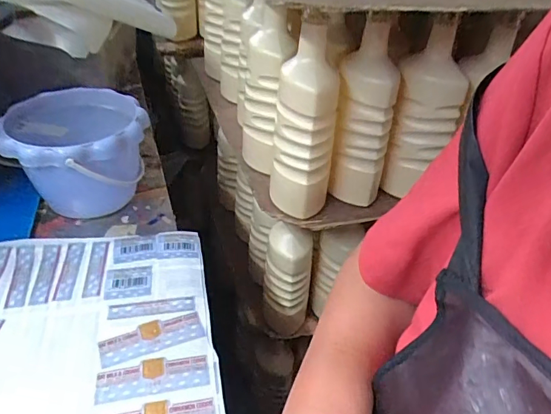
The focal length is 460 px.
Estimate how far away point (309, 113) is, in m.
0.503
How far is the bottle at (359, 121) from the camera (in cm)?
55.4
